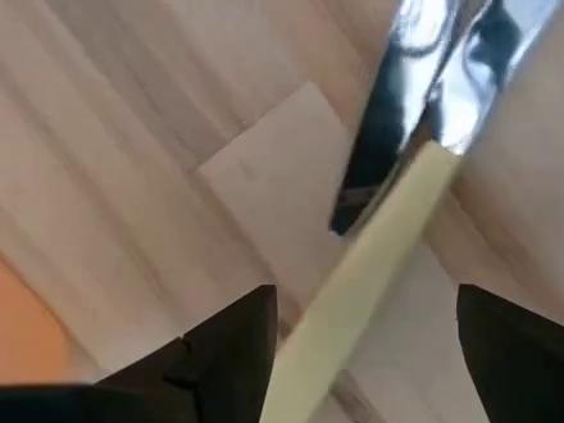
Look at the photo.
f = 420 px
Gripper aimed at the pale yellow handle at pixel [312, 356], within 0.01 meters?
No

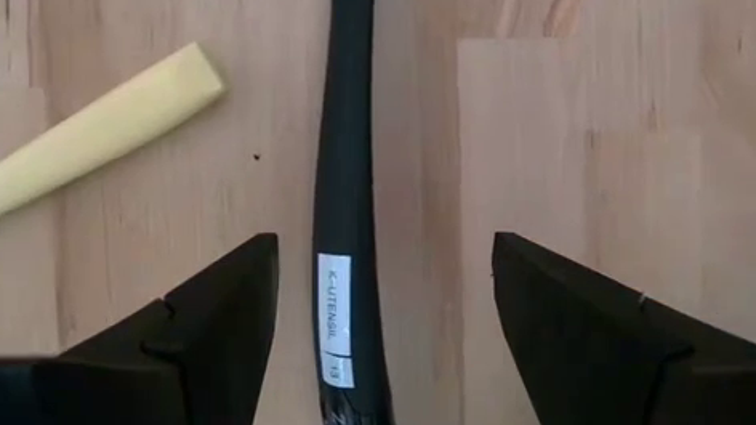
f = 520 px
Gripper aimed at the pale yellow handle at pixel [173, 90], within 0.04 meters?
No

